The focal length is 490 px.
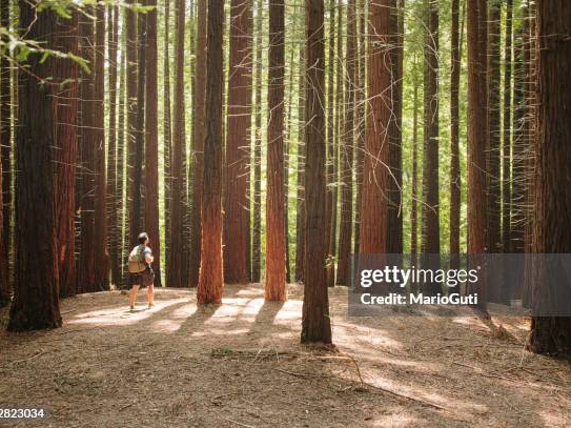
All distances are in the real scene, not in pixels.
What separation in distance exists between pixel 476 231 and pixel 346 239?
6.57m

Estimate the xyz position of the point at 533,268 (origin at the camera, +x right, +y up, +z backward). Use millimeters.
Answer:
(4350, -958, -8607)

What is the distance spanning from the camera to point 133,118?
68.3ft

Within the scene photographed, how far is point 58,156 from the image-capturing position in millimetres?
11473

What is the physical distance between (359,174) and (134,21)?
10193 mm

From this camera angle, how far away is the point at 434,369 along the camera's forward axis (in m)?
7.28

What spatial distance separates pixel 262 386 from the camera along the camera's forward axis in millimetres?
6050

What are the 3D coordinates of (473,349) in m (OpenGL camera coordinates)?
(3.29, -2.37, -8.59)

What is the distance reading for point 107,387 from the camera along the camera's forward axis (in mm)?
5955

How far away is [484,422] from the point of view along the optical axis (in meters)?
5.62

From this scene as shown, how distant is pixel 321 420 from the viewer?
5.30m

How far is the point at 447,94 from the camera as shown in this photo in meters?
20.1

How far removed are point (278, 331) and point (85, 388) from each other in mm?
3391

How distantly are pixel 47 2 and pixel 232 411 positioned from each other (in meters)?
4.23

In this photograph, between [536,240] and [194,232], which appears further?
[194,232]

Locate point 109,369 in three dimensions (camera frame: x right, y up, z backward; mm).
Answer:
(-2305, -2043, -6503)

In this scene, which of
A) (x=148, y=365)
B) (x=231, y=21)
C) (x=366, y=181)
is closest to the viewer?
(x=148, y=365)

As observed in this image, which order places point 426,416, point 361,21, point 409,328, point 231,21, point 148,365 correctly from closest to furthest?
point 426,416 → point 148,365 → point 409,328 → point 231,21 → point 361,21

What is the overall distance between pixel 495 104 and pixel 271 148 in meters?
9.53

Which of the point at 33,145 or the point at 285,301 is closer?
the point at 33,145

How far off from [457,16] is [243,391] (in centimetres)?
1268

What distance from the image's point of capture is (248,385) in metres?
6.07
